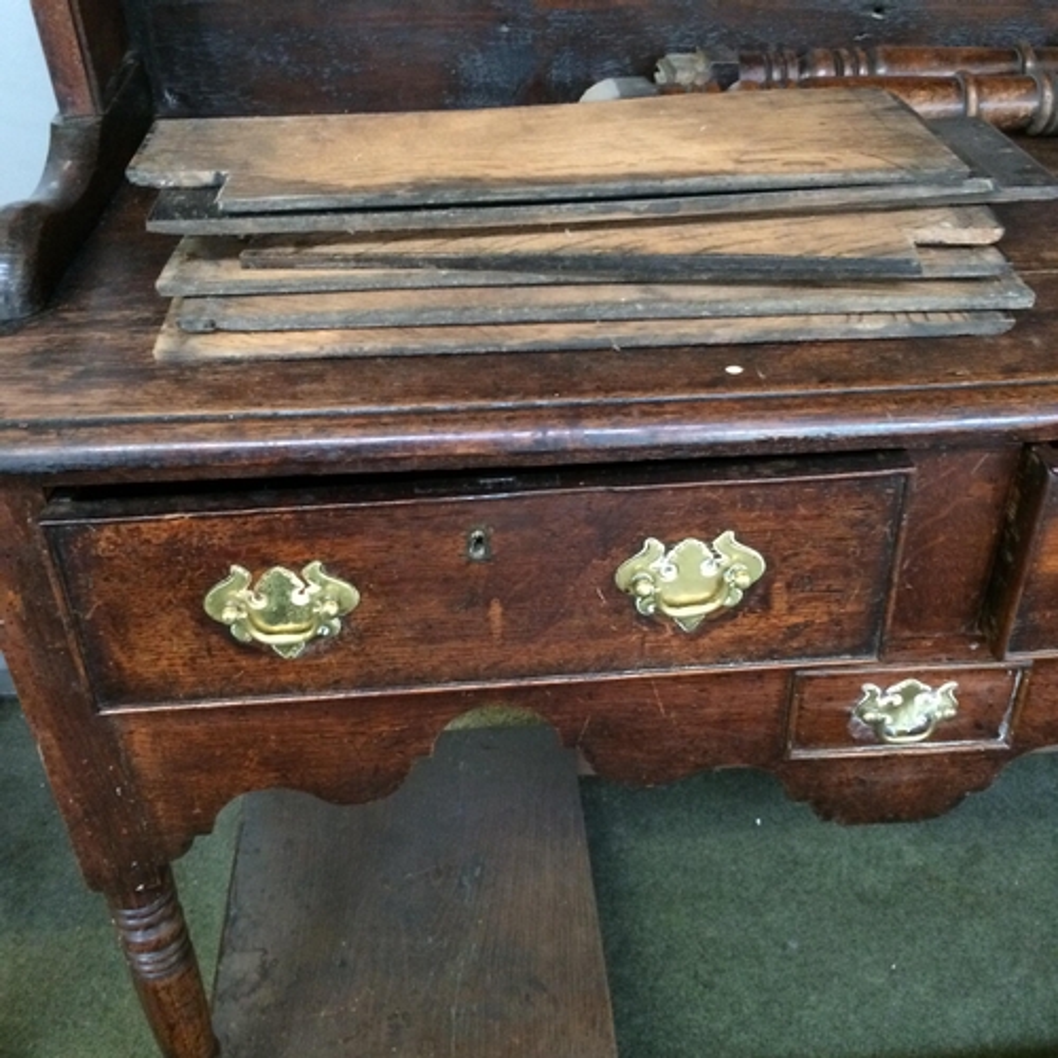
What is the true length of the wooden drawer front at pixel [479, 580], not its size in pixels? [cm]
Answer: 55.3 cm
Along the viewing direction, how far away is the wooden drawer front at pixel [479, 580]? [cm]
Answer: 128.9 cm
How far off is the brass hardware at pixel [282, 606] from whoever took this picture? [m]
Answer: 1.283 m
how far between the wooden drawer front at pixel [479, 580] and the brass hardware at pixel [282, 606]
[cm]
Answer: 13.3 cm
